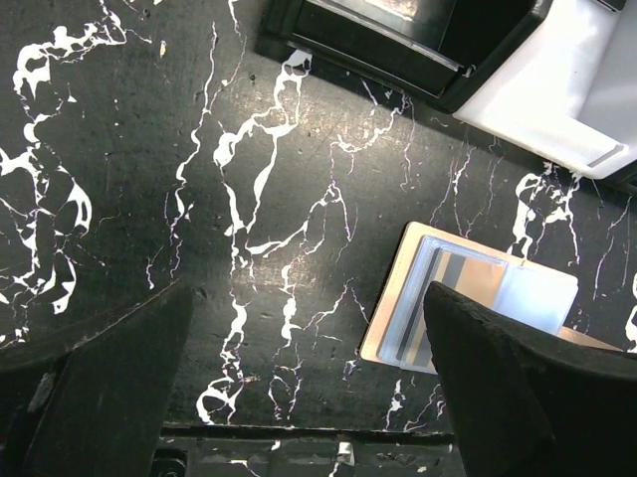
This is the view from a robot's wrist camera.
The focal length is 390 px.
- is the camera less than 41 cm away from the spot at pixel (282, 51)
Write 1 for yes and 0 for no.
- 1
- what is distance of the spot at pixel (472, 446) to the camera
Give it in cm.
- 10.5 cm
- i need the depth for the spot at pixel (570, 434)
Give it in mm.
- 65 mm
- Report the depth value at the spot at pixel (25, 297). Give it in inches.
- 8.8 in
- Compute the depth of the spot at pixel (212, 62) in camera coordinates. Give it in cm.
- 22.1 cm
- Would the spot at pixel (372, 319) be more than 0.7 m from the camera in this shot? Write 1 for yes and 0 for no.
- 0
